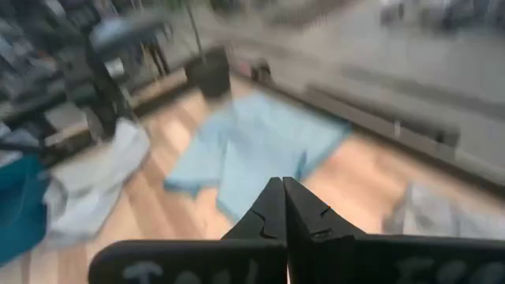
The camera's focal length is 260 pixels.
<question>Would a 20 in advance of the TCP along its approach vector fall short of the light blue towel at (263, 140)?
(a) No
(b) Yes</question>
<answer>(a) No</answer>
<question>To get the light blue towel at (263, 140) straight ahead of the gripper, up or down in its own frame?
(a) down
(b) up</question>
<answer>(a) down</answer>
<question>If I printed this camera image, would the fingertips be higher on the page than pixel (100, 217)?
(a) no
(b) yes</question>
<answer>(b) yes</answer>
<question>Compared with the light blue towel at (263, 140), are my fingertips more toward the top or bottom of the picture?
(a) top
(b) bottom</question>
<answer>(b) bottom</answer>
